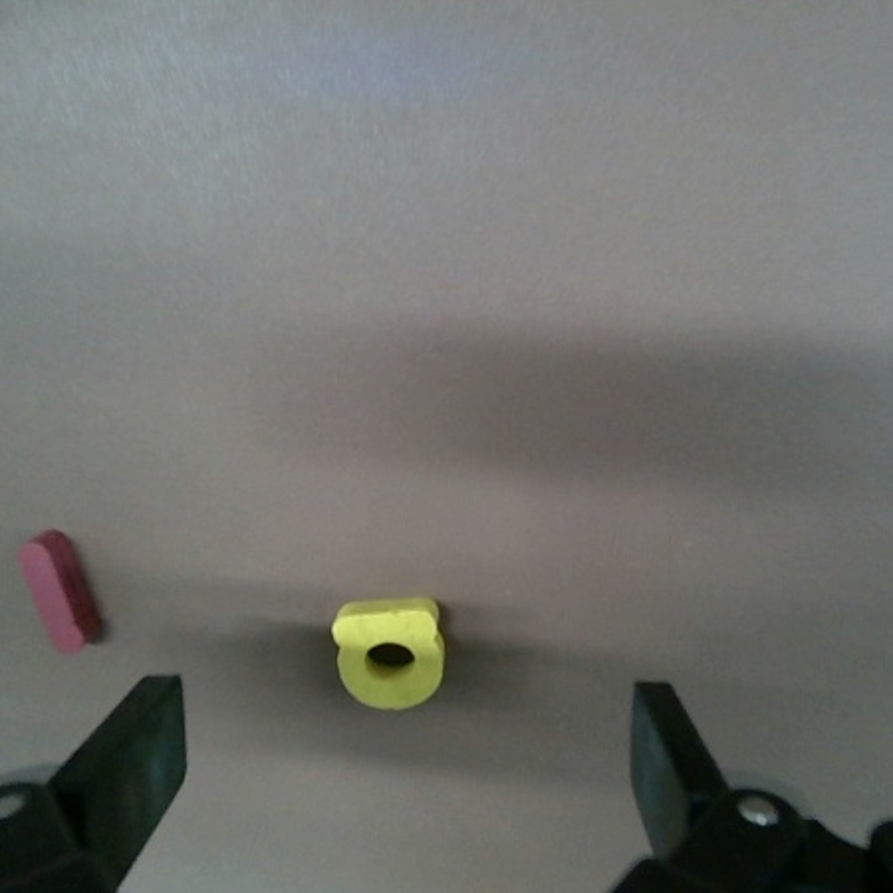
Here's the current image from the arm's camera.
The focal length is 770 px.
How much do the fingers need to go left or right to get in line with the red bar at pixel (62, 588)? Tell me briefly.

Something like 82 mm left.

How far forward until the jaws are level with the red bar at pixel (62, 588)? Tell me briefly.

Still 16 mm.

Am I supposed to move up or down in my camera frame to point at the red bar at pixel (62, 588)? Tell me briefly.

Up, toward the red bar at pixel (62, 588).

